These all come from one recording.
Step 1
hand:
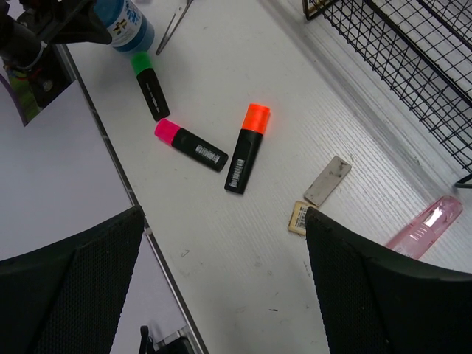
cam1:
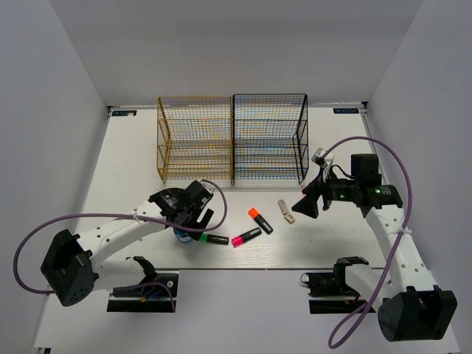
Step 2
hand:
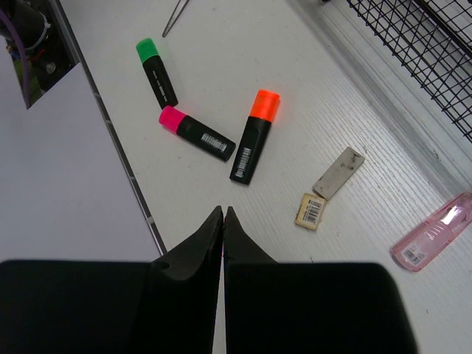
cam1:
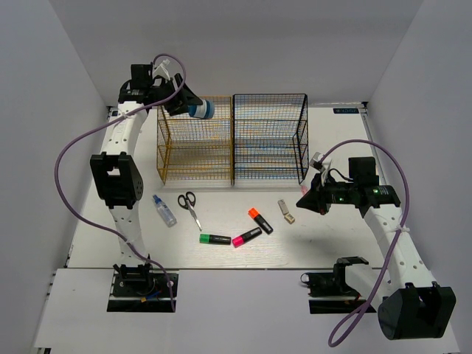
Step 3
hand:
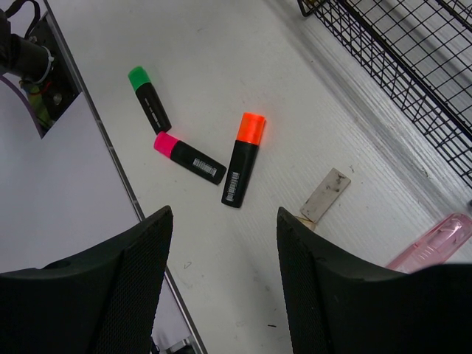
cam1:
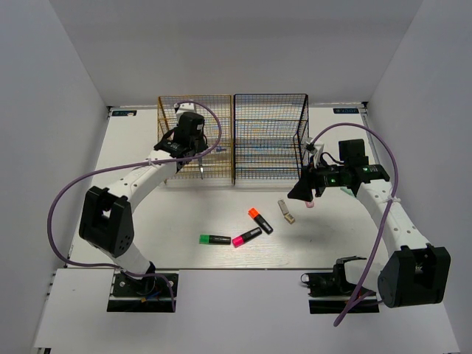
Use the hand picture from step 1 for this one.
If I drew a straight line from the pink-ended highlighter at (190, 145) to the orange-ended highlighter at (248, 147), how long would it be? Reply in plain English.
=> About 7.5 cm apart.
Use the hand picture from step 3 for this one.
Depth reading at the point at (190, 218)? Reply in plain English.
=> About 35.8 cm.
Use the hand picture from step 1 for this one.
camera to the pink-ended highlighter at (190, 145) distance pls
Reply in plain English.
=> 35.5 cm or so.
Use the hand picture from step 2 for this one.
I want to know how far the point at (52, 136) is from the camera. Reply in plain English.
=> Around 44.2 cm.
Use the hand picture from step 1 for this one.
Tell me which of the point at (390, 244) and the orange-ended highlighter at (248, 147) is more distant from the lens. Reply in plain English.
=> Farther: the orange-ended highlighter at (248, 147)
